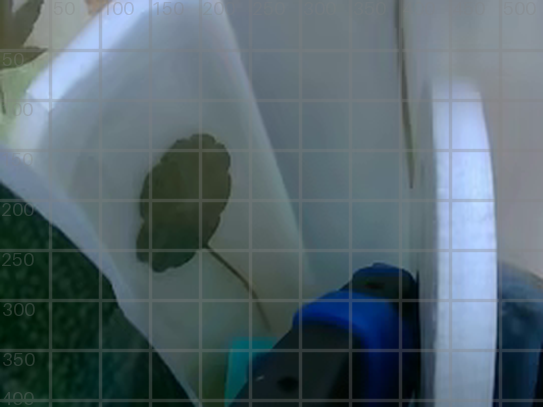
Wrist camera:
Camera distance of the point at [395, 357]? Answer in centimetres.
13.0

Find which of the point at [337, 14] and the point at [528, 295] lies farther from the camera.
point at [528, 295]

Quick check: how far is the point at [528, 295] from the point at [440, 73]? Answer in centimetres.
4.4

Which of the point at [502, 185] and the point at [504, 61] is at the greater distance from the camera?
point at [502, 185]

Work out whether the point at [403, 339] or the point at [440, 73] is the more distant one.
point at [403, 339]

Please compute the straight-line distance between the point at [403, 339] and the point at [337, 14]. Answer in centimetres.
5.8

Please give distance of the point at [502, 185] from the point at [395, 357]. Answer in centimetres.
3.4

